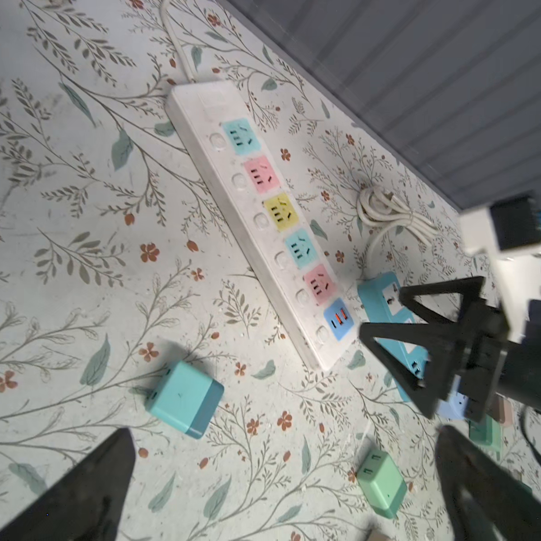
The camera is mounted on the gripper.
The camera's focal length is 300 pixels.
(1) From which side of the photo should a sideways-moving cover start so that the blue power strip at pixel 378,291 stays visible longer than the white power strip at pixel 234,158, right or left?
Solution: left
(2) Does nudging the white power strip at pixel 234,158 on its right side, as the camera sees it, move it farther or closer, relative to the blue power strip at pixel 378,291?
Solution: farther
